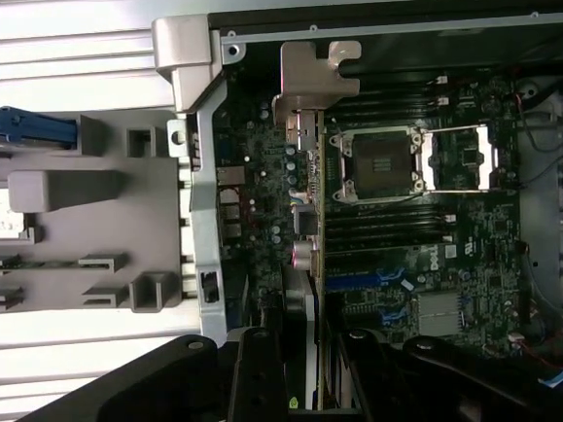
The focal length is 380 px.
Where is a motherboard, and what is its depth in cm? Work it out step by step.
Position in the image: (411, 174)
Edge pixels: (363, 89), (377, 329)
Apparent span = √((377 - 363)² + (329 - 89)²) = 240 px
Real span ≈ 24.6 cm
Depth = focal length · real span / apparent span = 380 · 24.6 / 240 = 39.0 cm
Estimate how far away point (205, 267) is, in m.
0.240
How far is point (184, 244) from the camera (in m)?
0.408
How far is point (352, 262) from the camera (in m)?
0.391
